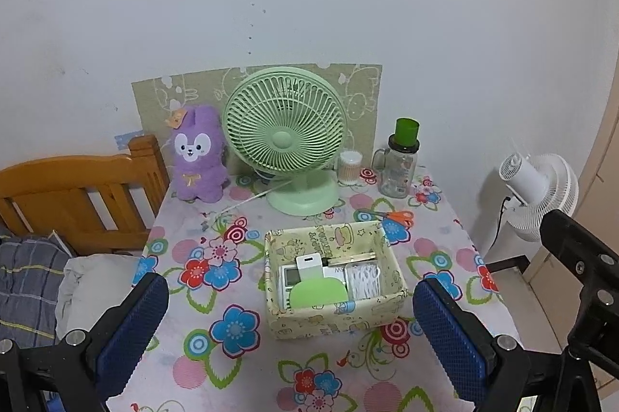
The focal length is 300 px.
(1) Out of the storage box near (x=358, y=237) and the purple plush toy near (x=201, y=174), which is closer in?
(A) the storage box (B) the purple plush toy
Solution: A
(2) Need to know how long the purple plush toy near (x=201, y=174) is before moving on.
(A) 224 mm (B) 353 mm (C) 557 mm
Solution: A
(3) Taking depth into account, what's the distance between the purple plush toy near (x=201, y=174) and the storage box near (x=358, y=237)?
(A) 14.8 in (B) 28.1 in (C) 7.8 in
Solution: A
